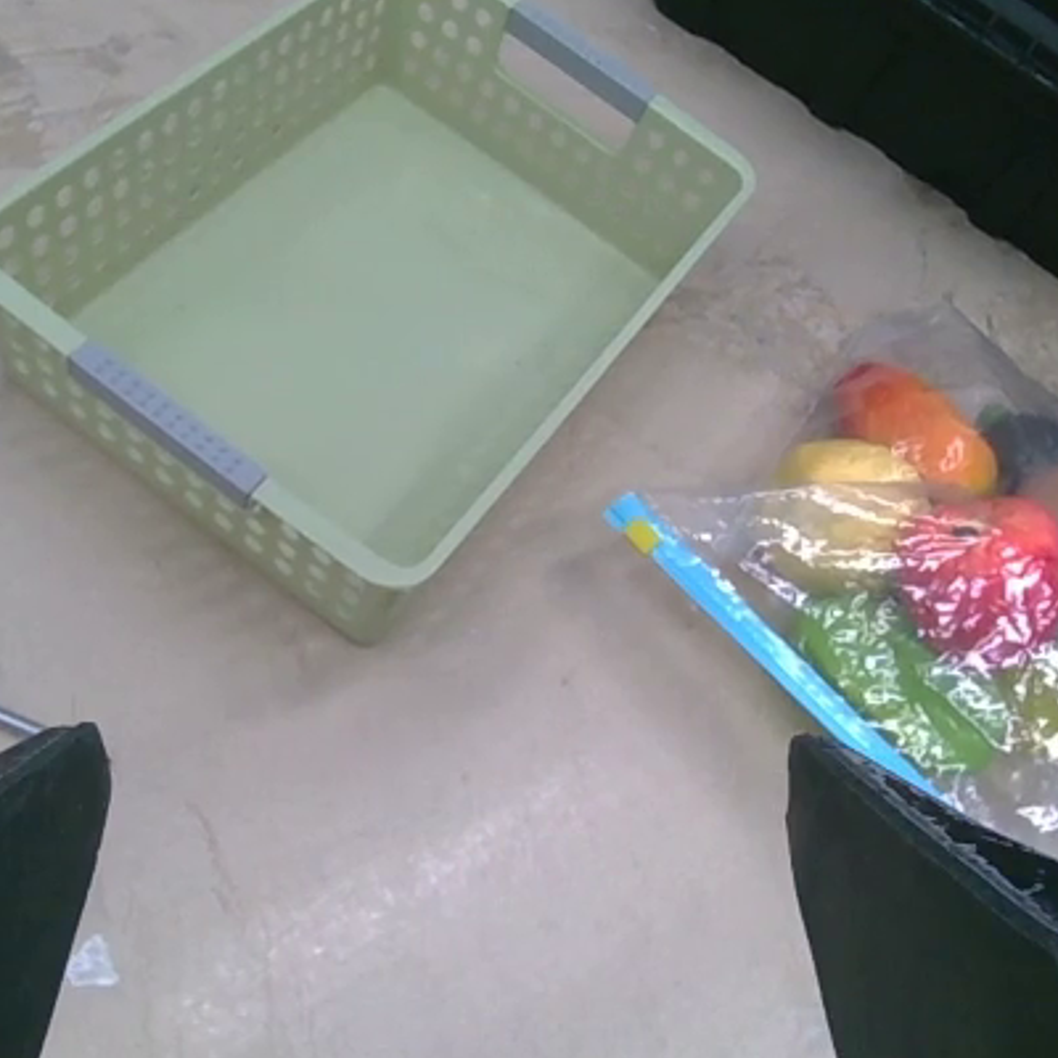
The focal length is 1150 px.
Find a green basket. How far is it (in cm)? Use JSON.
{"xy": [331, 273], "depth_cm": 54.0}
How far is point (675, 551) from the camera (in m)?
0.460
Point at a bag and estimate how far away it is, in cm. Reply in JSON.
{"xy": [964, 572], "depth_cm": 44.5}
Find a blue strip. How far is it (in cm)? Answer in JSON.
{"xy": [683, 564], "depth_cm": 45.9}
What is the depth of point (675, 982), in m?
0.436
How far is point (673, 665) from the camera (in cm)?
49.9
